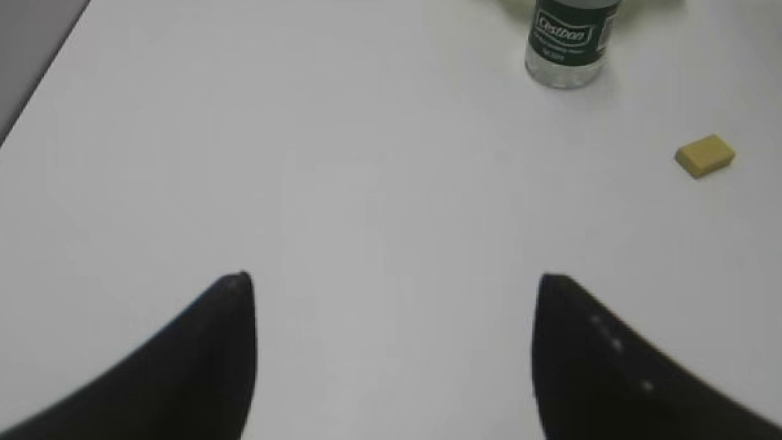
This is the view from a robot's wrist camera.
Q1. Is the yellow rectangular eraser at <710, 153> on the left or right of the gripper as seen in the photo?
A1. right

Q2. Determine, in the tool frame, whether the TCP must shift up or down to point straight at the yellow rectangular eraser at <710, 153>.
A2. down

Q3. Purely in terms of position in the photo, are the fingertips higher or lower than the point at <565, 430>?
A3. higher

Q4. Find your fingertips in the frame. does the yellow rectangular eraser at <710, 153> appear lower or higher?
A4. higher

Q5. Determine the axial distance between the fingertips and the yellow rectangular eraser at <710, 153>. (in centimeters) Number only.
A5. 30.4

